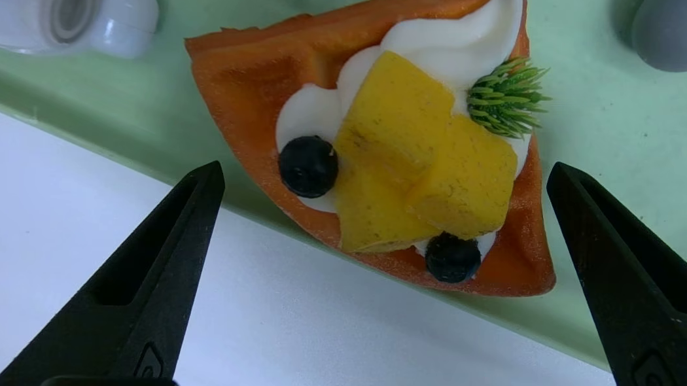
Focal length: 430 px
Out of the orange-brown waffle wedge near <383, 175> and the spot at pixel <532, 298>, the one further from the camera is the spot at pixel <532, 298>.
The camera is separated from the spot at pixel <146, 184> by 14.6 cm.
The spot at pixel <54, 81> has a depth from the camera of 14.1 cm.
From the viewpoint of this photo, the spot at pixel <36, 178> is 14.8 cm away.
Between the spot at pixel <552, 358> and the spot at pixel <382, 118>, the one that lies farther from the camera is the spot at pixel <552, 358>.
